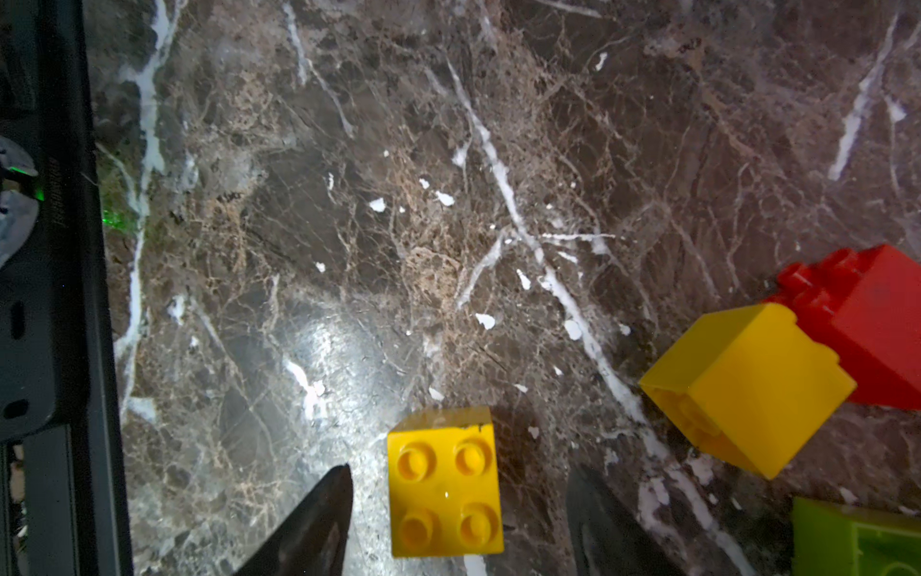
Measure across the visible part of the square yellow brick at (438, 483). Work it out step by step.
Physical span: about 3.1 cm
Opposite edges: (388, 486), (498, 480)
Span in the image = sqrt((498 - 388)^2 + (486 - 480)^2) = 110 px
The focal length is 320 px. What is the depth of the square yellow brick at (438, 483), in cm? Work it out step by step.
Distance = focal length * physical span / span in the image = 320 * 3.1 / 110 = 9.0 cm
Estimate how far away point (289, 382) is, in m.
0.14
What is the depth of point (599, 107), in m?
0.15
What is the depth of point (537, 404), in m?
0.13
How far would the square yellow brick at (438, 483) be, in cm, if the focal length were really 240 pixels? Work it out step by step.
Distance = focal length * physical span / span in the image = 240 * 3.1 / 110 = 6.8 cm
